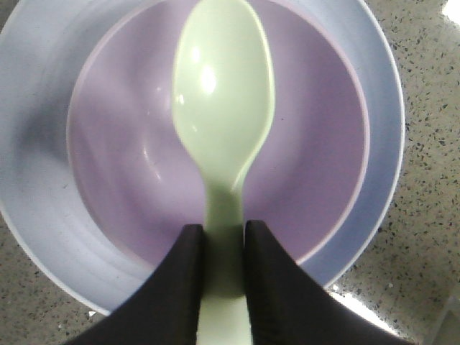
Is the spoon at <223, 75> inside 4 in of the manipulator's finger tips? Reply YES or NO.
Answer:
YES.
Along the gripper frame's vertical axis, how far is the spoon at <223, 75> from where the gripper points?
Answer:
Up: 2.2 in.
